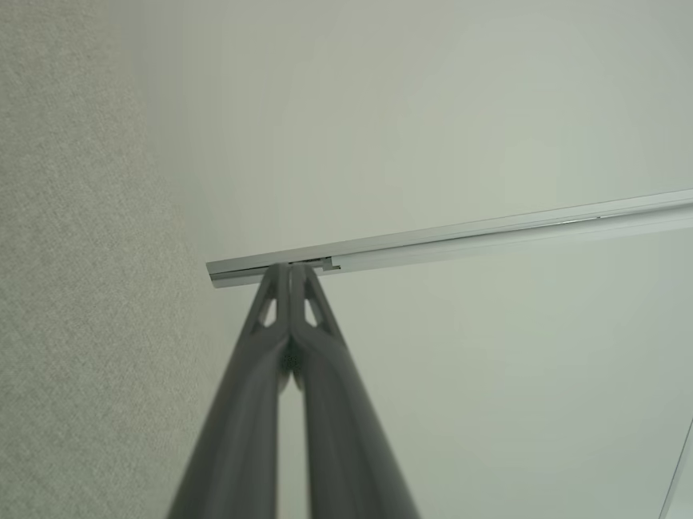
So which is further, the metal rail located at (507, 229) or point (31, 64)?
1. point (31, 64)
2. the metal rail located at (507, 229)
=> 2
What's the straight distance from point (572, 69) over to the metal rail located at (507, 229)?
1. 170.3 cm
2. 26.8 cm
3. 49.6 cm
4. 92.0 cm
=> 2
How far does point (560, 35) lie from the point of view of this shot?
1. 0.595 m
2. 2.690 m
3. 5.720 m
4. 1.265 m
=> 1
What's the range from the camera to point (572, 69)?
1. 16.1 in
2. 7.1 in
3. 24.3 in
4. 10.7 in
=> 3
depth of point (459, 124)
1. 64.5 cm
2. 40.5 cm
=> 1
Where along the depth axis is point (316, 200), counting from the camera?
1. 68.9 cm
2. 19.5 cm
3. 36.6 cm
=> 1
